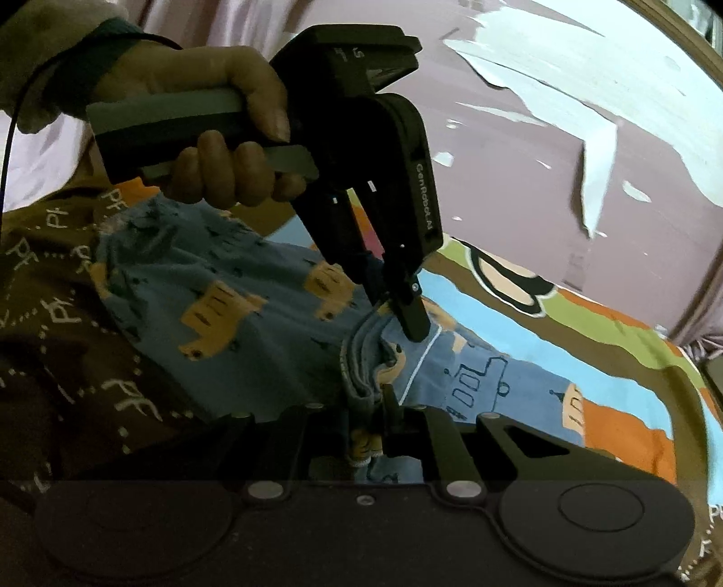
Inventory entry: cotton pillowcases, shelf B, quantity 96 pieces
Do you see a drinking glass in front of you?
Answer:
No, there is no drinking glass in view.
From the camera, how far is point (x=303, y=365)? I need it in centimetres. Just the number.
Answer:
21.2
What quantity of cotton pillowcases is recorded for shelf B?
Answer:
The recorded quantity is 96 pieces.
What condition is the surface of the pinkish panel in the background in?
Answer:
Its surface is torn and peeling, with white patches showing.
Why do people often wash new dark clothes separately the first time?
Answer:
They do it because the dye can run and stain other clothes.
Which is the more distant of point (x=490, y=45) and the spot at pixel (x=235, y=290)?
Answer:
point (x=490, y=45)
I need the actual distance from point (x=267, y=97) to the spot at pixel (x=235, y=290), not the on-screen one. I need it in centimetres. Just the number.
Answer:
15.8
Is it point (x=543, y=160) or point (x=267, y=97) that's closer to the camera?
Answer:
point (x=267, y=97)
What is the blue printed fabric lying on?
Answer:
A colorful patterned cloth
